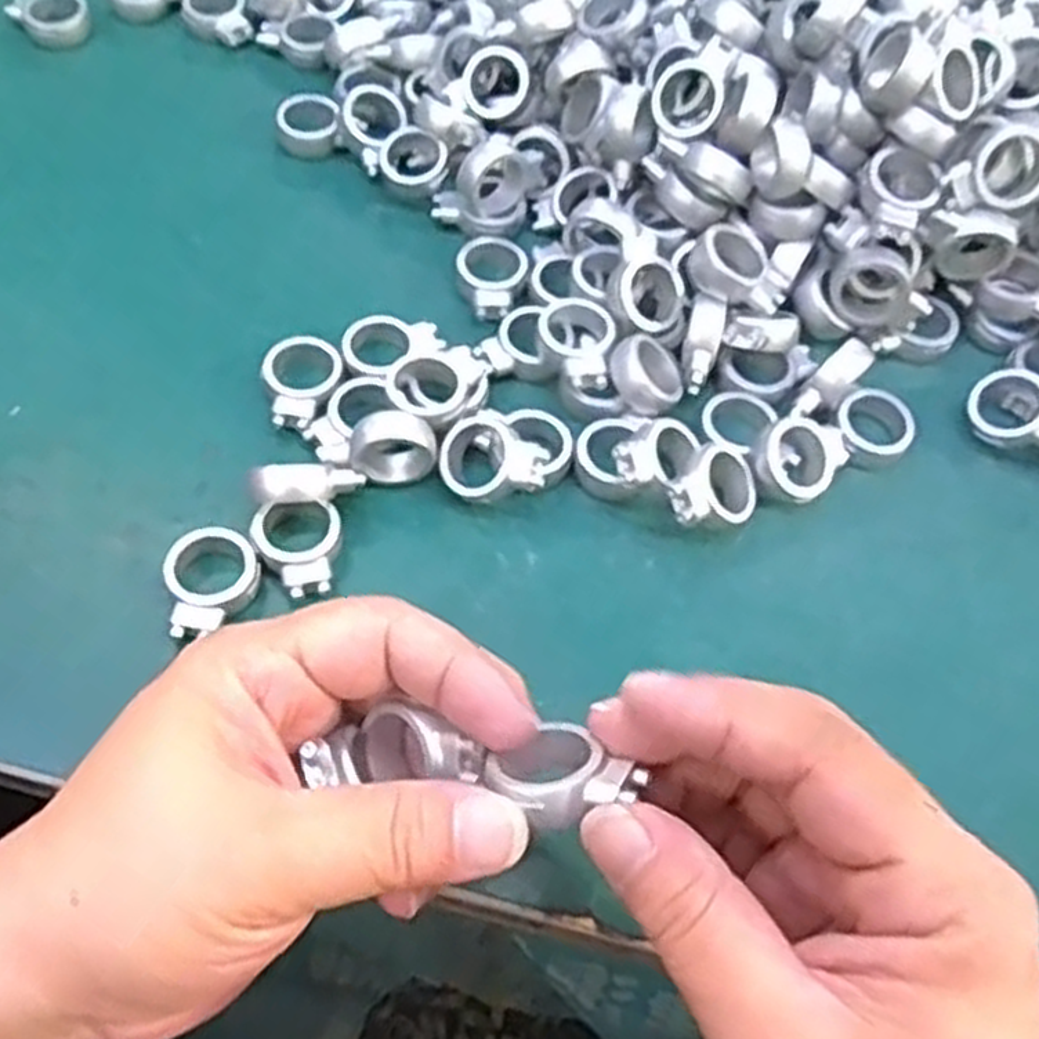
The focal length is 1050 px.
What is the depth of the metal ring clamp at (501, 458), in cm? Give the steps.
Edge pixels: (437, 456), (546, 456)
True size: about 3.3 cm
Size in pixels = 546 - 437 = 109 px
Depth = focal length * true size / size in pixels = 1050 * 3.3 / 109 = 31.8 cm
